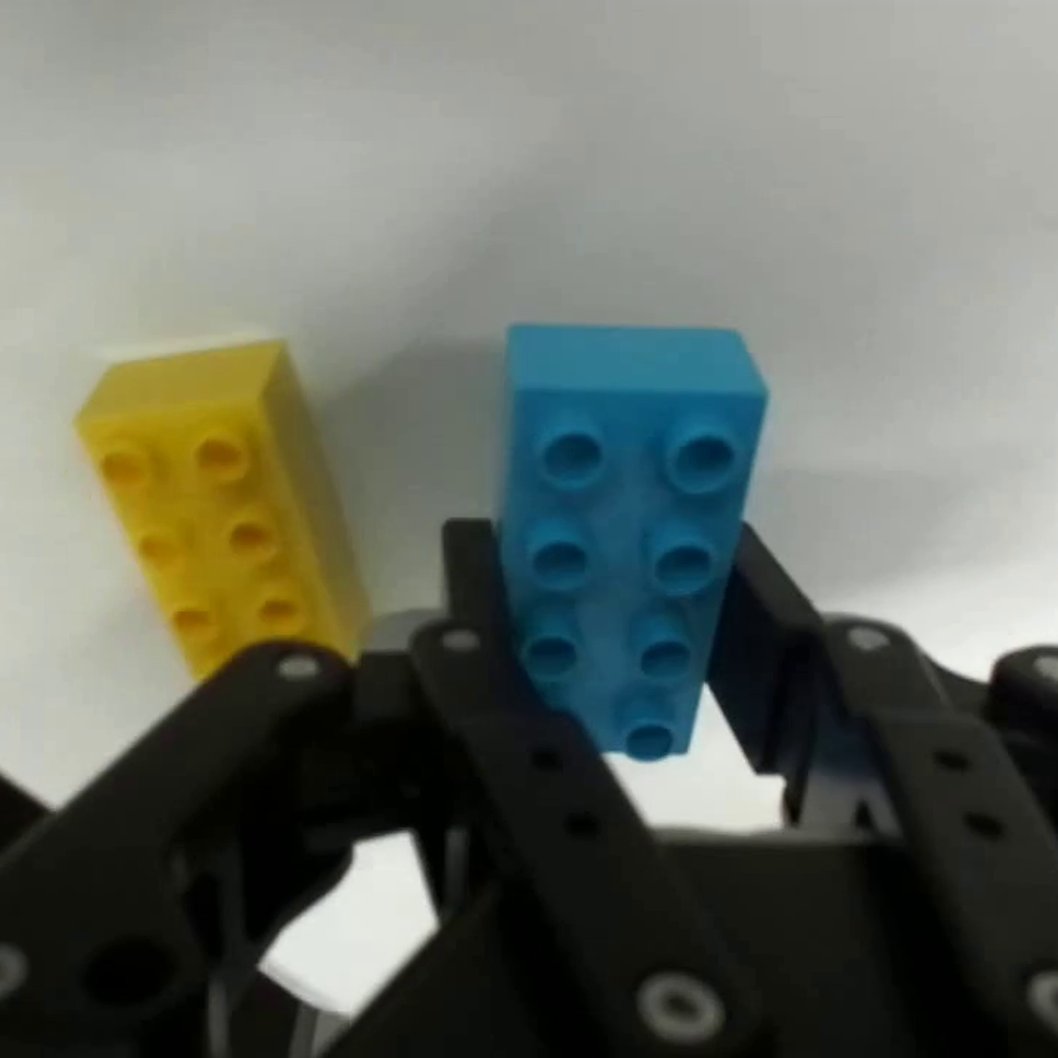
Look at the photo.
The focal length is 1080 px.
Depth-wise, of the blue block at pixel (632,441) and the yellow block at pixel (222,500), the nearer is the blue block.
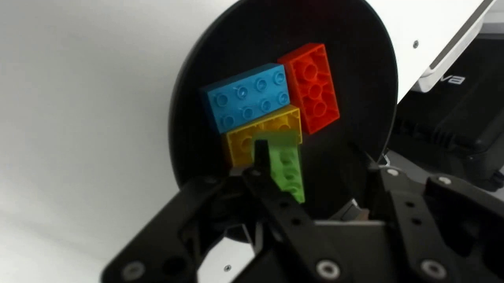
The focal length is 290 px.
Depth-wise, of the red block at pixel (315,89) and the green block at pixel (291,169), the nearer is the green block.
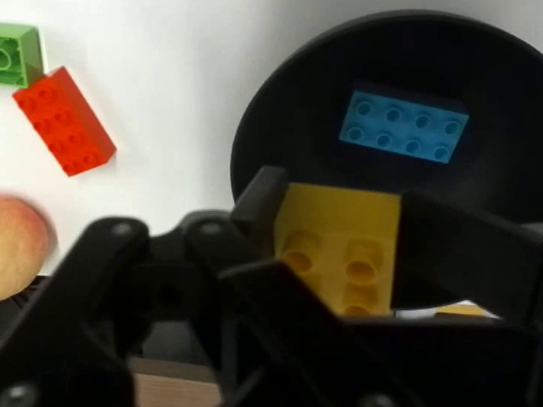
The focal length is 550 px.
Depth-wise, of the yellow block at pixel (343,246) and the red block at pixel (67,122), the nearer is the yellow block.
